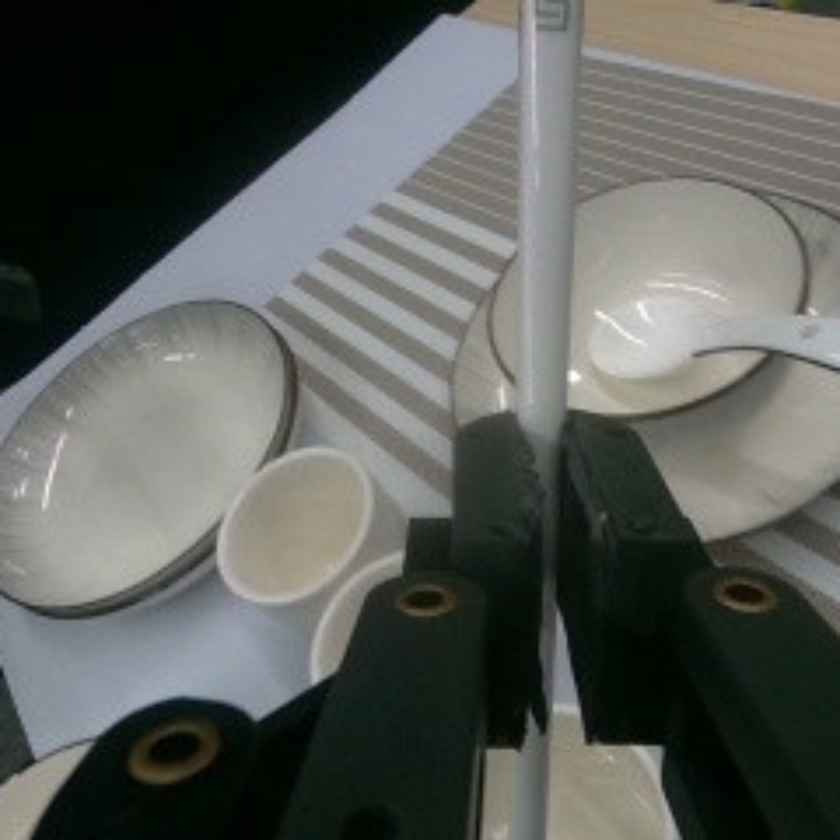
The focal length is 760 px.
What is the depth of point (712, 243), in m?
0.301
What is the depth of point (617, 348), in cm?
31.2
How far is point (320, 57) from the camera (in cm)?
63.3
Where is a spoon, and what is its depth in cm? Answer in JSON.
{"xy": [652, 337], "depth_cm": 30.2}
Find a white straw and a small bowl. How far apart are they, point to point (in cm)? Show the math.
White straw: pixel (544, 316), depth: about 9.1 cm
Small bowl: pixel (141, 439), depth: about 42.5 cm
Offset across the image: about 19.3 cm
Depth offset = 42.5 - 9.1 = 33.4 cm
Total distance = sqrt(offset across the image^2 + depth offset^2) = sqrt(19.3^2 + 33.4^2) = 38.6 cm
